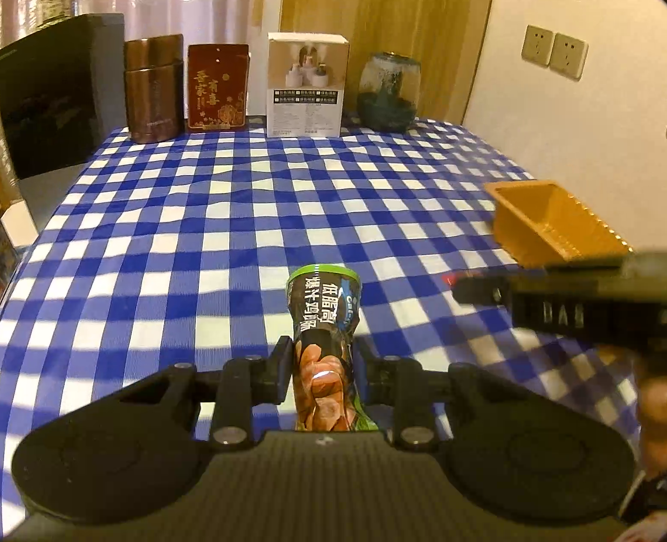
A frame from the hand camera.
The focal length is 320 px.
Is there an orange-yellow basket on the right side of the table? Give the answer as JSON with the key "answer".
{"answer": "yes"}
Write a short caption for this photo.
Gripper holding a snack packet over a table
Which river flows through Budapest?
The Danube
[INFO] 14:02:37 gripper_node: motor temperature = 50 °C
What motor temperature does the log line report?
The log line reports a motor temperature of 50 °C.
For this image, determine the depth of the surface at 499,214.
approximately 13.2 in
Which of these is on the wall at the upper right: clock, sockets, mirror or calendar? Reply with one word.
Sockets
